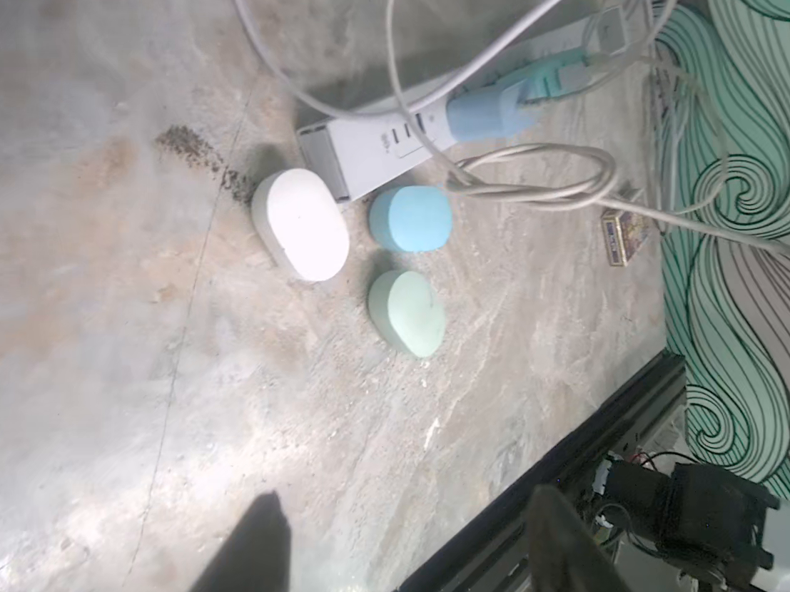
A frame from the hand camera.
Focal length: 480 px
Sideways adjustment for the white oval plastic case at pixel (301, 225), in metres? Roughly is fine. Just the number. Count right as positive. -0.05
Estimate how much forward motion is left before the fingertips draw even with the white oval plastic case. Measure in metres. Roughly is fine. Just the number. 0.16
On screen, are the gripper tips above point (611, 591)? yes
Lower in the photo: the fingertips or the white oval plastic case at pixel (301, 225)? the fingertips
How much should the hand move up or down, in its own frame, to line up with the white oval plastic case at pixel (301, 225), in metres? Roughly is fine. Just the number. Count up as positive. -0.02
